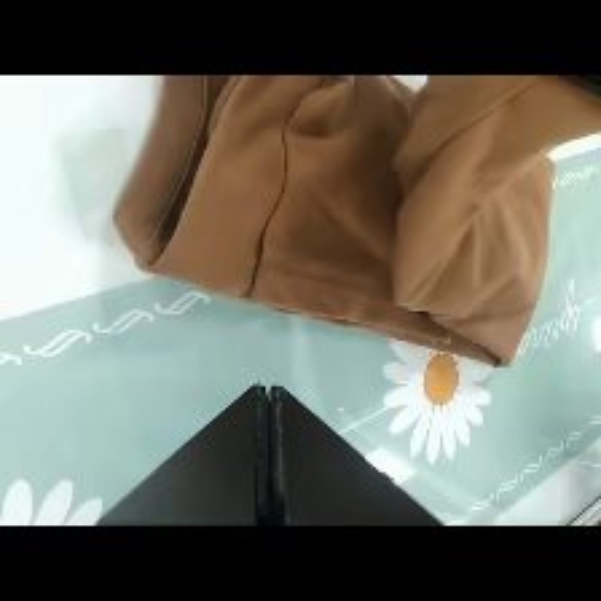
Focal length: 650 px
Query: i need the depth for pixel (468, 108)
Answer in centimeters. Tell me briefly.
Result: That's 34.8 cm.
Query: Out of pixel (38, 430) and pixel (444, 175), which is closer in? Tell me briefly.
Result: Should be pixel (38, 430).
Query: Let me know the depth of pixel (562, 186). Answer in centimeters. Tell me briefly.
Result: It's 57.0 cm away.
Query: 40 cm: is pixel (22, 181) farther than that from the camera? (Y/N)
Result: N.
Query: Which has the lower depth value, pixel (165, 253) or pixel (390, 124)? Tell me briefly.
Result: Pixel (165, 253), I think.
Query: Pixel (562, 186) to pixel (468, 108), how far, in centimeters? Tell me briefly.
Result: They're about 26.6 cm apart.
